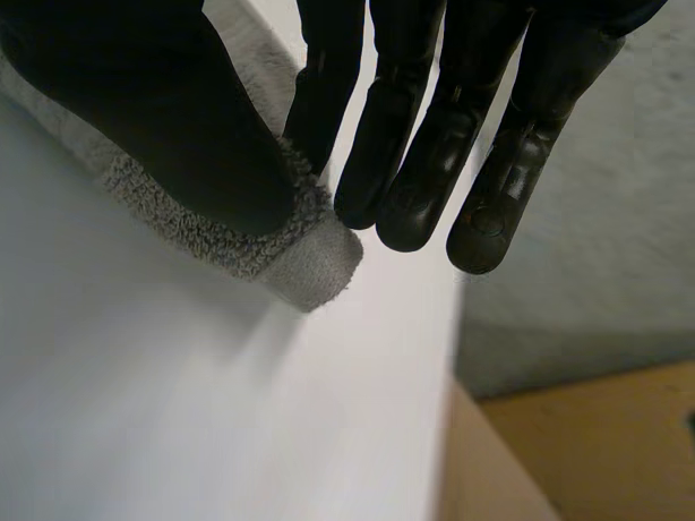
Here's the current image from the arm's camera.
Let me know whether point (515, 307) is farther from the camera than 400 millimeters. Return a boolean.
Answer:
true
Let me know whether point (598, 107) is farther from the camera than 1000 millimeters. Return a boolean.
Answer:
false
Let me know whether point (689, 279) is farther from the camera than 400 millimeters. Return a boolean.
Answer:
true
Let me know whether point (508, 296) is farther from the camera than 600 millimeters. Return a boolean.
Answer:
true
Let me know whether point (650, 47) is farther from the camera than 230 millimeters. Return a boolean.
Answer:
true
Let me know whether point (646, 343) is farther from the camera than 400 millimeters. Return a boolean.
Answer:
true
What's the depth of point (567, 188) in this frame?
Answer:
678 millimeters
